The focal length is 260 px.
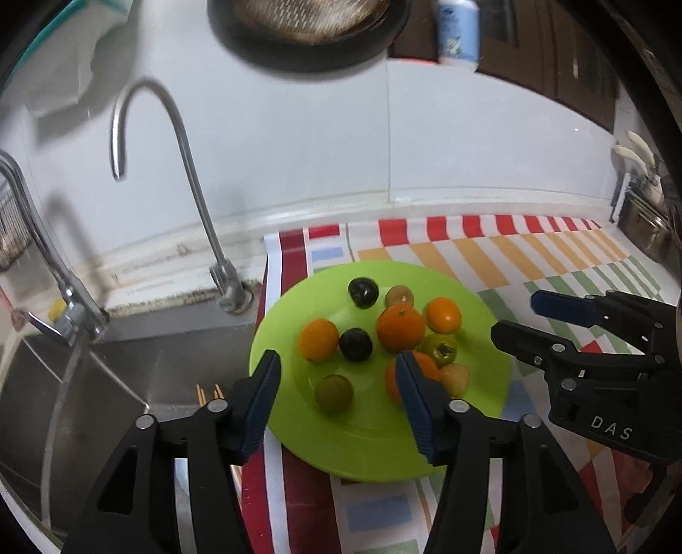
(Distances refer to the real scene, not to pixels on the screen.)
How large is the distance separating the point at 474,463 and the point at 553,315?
0.14 meters

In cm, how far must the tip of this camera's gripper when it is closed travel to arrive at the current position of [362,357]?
7.9

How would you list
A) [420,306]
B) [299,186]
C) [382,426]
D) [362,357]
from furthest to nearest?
[299,186]
[420,306]
[362,357]
[382,426]

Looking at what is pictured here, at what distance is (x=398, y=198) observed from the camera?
354 millimetres

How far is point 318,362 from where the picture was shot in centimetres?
20.4

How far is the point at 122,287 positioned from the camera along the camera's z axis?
33.6 cm

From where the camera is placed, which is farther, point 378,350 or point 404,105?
point 404,105

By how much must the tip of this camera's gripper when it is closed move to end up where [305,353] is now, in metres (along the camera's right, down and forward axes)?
(-0.026, 0.016, 0.073)

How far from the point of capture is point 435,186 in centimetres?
34.7

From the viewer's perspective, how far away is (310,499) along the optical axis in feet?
0.44

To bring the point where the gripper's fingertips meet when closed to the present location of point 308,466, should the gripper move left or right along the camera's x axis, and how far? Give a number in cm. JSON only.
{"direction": "left", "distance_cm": 2.0}

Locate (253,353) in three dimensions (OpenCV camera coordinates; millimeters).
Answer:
(-71, 53, 208)

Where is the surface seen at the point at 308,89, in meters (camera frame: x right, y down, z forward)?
(-0.034, -0.233, 0.238)

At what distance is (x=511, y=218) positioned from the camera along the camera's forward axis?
37.3 cm

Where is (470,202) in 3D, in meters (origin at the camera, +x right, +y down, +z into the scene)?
(0.206, -0.136, 0.356)

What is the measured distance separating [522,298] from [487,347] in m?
0.11

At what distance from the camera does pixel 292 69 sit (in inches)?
8.32

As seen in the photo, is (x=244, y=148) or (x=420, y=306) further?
(x=244, y=148)

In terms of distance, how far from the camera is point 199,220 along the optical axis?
0.32 m

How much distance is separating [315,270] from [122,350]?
29.5cm

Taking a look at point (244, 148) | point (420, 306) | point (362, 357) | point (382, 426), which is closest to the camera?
point (382, 426)

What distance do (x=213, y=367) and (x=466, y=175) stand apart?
0.43 meters

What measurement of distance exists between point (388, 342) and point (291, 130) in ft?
0.86

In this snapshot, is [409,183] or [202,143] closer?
[202,143]

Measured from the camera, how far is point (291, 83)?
22.9 centimetres

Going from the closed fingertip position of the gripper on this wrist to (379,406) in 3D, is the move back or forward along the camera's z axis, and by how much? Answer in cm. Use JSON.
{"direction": "forward", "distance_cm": 5.2}

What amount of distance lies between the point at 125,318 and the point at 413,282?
41.1 centimetres
